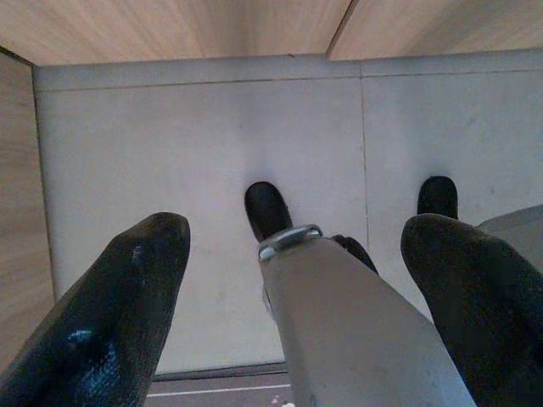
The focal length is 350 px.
So how far is the surface at (352, 21) from the surface at (245, 171), in centimetres? Roughly 29.5 centimetres.
Depth estimate for the surface at (201, 57), please. (Unit: centimetres) Approximately 57.4 centimetres.
Which one is closer to the lens, the surface at (530, 148) or the surface at (417, 259), in this image? The surface at (417, 259) is nearer the lens.
